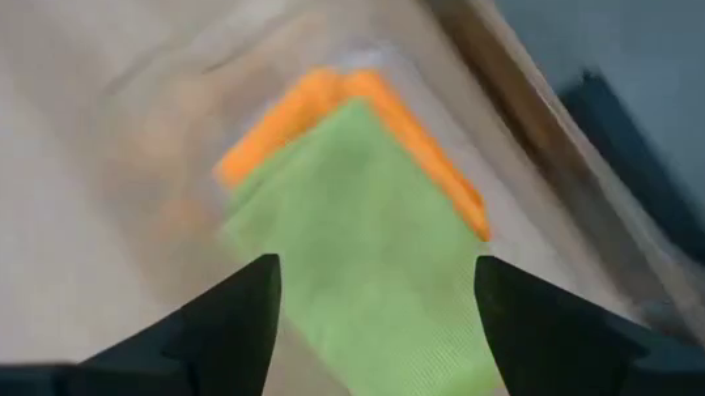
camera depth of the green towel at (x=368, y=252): 0.21 m
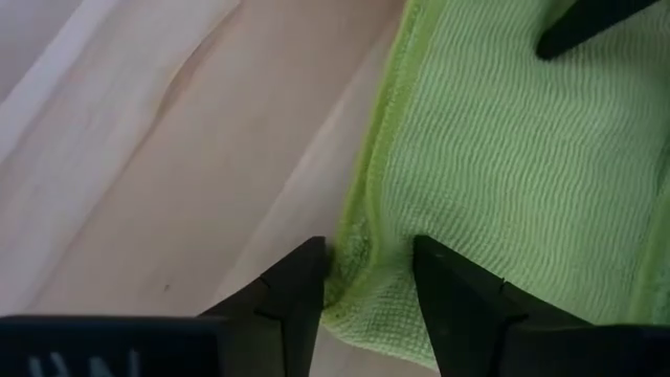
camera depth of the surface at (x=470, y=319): 0.07 m
